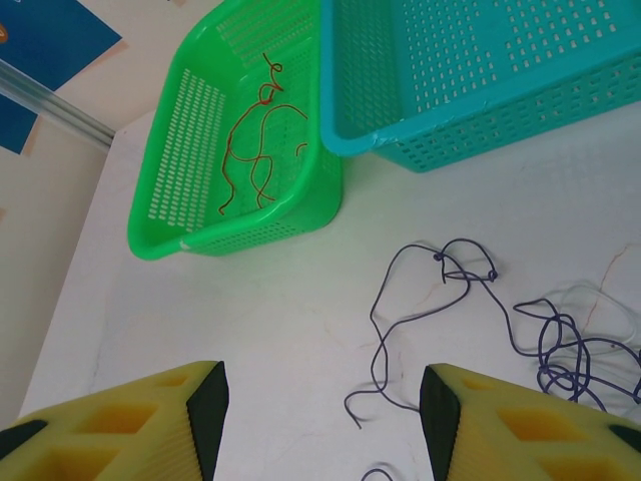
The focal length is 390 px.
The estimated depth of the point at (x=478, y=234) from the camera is 31.3 cm.
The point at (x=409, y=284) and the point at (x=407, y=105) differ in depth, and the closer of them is the point at (x=409, y=284).
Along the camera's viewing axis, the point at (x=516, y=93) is 22.4 cm out.
